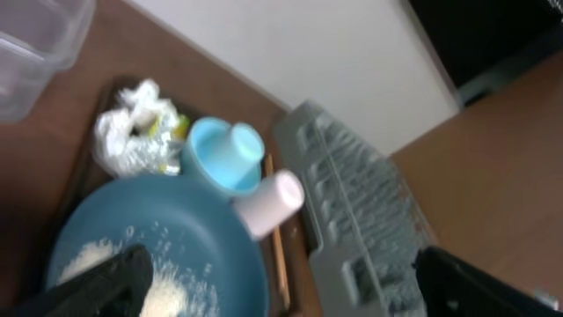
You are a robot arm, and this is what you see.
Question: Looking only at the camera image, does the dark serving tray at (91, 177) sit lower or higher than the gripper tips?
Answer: Higher

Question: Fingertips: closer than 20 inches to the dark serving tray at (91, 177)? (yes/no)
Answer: Yes

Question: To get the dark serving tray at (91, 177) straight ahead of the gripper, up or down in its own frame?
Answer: Down

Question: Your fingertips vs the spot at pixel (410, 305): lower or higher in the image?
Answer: Higher

